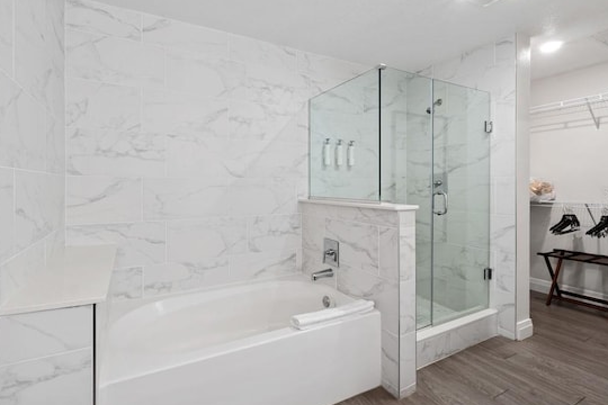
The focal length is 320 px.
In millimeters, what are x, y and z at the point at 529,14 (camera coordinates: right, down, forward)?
(1529, -1282, 2171)

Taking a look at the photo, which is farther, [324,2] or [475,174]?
[475,174]

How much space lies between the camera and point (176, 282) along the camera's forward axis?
7.45 feet

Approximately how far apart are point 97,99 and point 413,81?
2.17 m

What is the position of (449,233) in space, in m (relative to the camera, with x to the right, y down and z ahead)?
(1.16, 0.24, 2.60)

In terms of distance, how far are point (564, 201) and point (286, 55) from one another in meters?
3.17

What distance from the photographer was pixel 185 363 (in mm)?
1426

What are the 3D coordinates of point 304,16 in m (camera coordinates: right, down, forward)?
(0.00, -1.28, 2.17)

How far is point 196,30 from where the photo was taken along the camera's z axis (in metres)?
2.27

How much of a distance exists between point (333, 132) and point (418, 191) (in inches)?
31.8

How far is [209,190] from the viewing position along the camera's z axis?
7.76 feet

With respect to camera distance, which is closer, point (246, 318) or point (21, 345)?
point (21, 345)

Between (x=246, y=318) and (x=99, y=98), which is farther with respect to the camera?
(x=246, y=318)

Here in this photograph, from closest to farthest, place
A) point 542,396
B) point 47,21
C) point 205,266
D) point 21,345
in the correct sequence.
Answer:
point 21,345, point 47,21, point 542,396, point 205,266

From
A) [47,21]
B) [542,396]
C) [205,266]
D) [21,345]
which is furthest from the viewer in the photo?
[205,266]

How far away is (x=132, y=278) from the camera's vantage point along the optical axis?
2.14 meters

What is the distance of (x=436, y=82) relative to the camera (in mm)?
2463

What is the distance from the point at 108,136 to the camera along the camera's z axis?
203 centimetres

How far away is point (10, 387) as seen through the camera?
0.99 meters

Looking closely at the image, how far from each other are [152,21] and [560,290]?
4245mm

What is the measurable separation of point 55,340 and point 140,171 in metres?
1.30

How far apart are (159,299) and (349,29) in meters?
2.34

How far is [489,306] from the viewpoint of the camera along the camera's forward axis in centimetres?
268
